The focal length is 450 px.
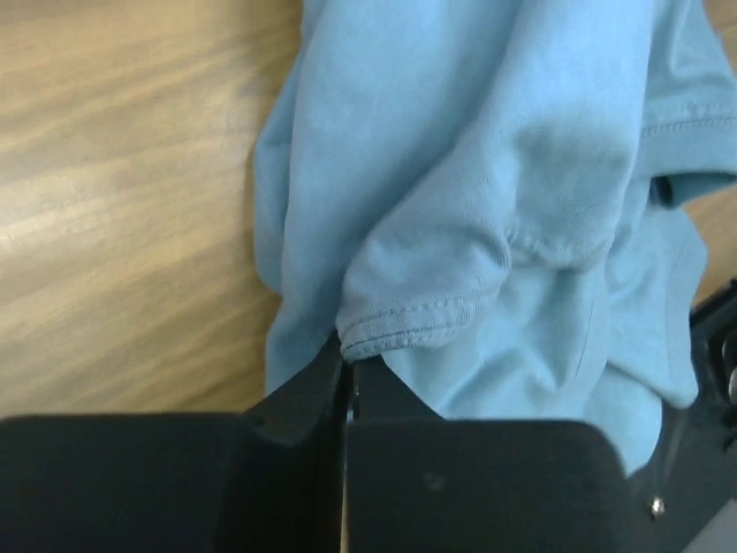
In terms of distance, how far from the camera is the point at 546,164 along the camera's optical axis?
0.444 feet

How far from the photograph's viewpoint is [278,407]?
83 mm

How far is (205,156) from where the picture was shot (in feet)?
0.50

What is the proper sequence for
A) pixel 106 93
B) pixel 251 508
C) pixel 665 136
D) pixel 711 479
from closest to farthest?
1. pixel 251 508
2. pixel 106 93
3. pixel 665 136
4. pixel 711 479

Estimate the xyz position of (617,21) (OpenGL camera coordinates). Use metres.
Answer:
(0.070, 0.074, -0.126)

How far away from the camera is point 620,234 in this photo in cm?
20.3

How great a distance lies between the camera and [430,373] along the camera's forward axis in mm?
178

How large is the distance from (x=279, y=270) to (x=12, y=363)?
0.275 ft

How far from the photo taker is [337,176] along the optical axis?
134 mm

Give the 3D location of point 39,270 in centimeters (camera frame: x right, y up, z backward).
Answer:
(-10.0, 0.4, -13.5)

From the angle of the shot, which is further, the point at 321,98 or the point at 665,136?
the point at 665,136

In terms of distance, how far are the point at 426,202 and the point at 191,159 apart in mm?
83

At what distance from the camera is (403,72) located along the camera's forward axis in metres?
0.13

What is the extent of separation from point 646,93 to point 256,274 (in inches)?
6.74

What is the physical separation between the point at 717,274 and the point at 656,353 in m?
0.11

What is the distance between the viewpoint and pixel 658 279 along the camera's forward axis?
0.22 m

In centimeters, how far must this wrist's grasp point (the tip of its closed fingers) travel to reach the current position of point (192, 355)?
5.6

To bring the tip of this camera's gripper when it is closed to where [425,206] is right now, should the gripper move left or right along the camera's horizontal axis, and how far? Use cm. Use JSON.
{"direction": "right", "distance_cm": 2.1}

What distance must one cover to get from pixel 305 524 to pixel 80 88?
0.474ft

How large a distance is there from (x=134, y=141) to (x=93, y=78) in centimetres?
2.1

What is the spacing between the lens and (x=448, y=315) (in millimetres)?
120

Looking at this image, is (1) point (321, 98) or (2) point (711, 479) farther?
(2) point (711, 479)

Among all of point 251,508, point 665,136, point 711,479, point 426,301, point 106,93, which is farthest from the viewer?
point 711,479

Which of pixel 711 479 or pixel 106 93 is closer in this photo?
pixel 106 93

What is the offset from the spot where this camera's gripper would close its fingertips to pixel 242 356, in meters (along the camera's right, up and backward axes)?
(-0.040, -0.008, -0.012)

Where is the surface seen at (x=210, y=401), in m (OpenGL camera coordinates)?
(-0.057, -0.042, -0.158)

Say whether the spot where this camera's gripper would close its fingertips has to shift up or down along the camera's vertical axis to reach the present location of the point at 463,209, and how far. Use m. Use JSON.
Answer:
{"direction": "up", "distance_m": 0.038}
